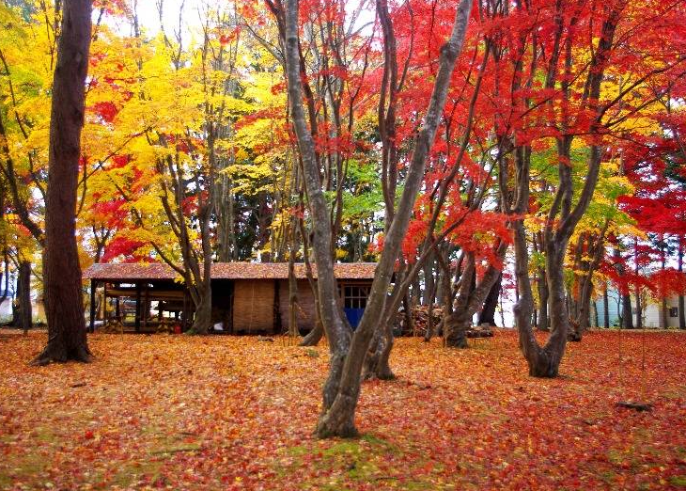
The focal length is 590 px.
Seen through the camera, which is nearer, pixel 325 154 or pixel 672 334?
pixel 325 154

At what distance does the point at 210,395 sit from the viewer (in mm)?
8195

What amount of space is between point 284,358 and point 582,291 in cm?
1188

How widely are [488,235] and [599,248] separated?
18.5 ft

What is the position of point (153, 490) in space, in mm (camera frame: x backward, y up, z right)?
(-4608, -1926, -1490)

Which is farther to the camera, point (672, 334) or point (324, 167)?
point (672, 334)

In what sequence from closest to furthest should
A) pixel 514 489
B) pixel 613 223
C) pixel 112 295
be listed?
pixel 514 489 → pixel 613 223 → pixel 112 295

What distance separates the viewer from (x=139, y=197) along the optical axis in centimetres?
1885

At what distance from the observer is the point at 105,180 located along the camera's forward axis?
57.4ft

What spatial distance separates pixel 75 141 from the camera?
1094cm

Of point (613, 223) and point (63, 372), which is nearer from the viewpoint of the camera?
point (63, 372)

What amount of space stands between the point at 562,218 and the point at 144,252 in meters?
16.3

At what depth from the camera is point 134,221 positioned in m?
21.0

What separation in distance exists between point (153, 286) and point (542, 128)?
59.6 feet

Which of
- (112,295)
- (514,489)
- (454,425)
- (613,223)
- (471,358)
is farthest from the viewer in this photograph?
(112,295)

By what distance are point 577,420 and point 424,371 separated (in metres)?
3.97

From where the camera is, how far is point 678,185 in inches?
1005

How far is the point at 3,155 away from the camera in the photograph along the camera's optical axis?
15.0 metres

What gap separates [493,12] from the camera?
8044mm

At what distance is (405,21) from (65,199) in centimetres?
694

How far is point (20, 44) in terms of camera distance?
35.7 ft

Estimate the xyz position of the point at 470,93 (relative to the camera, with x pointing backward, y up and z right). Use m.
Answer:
(-8.95, 2.31, 1.94)

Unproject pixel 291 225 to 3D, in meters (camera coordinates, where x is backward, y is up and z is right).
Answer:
(-19.21, 0.66, -1.68)
